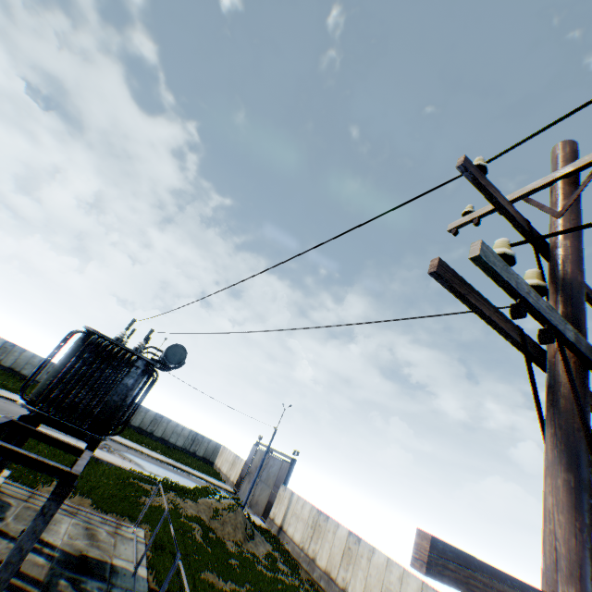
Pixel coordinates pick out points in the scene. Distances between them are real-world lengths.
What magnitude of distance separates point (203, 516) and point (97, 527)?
8703 mm

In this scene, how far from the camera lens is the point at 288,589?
52.1 ft

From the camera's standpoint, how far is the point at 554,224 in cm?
263

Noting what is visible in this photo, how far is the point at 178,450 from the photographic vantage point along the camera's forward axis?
45.1 metres

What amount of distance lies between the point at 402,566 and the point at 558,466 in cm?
2050

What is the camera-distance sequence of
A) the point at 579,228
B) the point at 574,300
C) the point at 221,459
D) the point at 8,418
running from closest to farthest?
the point at 579,228 < the point at 574,300 < the point at 8,418 < the point at 221,459

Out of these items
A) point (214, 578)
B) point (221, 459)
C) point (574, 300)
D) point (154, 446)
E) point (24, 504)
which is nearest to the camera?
point (574, 300)

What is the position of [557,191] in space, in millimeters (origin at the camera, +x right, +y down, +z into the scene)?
(2483, -998, 2812)

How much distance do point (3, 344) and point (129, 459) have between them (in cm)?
2858

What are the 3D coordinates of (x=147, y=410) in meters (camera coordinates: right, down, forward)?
(-22.79, 17.54, 45.44)

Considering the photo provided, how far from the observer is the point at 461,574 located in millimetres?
1003

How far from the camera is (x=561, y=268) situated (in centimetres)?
234

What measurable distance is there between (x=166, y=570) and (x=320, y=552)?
1315 centimetres

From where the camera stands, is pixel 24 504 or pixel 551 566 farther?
pixel 24 504

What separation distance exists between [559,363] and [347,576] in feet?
77.9

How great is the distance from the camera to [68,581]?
916cm

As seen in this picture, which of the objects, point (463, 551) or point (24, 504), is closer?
point (463, 551)

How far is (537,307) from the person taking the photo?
1719 millimetres

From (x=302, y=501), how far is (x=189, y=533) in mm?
12042

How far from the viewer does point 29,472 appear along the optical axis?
593 inches

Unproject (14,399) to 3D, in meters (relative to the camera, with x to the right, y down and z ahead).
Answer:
(-26.17, 9.58, 27.50)

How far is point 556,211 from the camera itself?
8.79 feet

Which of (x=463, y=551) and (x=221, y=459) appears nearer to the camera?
(x=463, y=551)
